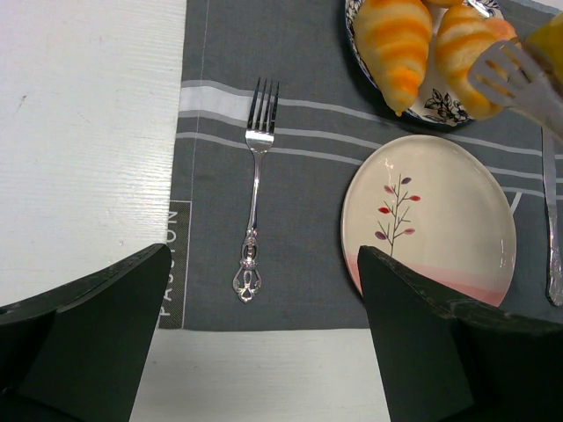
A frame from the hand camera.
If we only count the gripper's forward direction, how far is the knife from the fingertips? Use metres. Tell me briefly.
Around 0.10 m to go.
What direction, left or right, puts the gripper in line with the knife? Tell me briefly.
Right, judging by the image.
